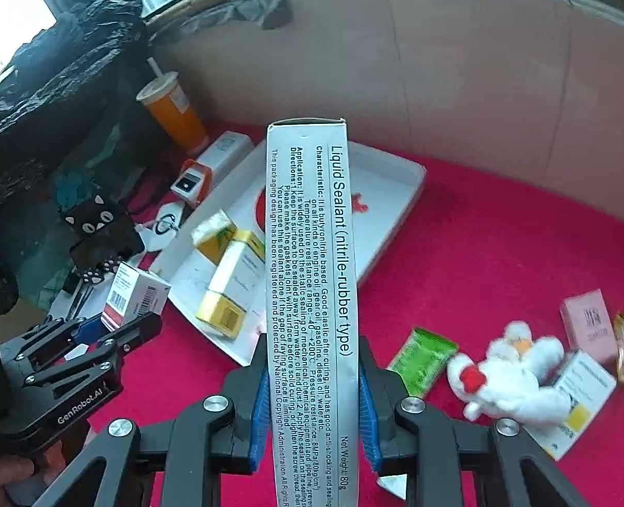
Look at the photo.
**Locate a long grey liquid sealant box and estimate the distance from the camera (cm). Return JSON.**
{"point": [312, 318], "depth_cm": 10.0}

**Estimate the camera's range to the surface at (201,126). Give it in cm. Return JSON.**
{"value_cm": 58.4}

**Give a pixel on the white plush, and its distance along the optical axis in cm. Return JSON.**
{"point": [511, 379], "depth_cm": 19.2}

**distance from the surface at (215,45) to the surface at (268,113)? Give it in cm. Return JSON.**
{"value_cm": 16.1}

